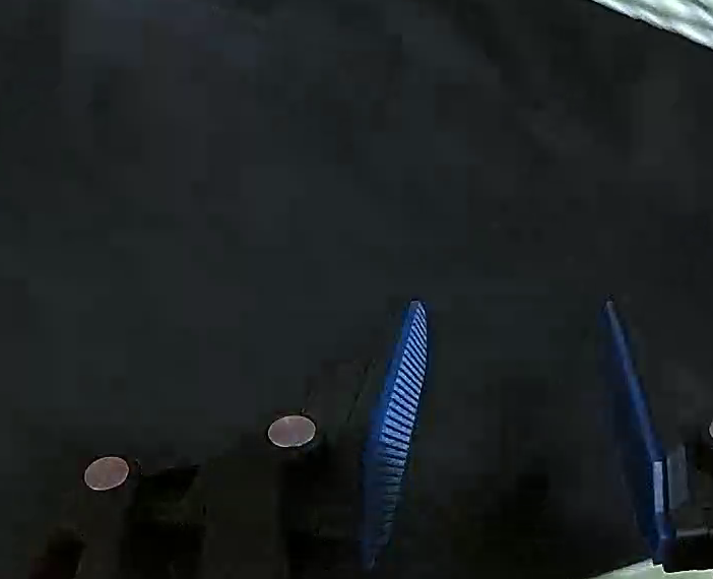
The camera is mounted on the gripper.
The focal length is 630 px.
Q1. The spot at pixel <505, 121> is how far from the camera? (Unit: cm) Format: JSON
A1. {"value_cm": 22.7}

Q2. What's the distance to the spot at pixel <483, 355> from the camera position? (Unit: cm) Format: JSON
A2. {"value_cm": 18.6}

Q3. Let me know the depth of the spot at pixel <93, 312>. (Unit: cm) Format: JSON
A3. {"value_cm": 16.3}

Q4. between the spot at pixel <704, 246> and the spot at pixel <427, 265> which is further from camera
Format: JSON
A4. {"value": "spot at pixel <704, 246>"}

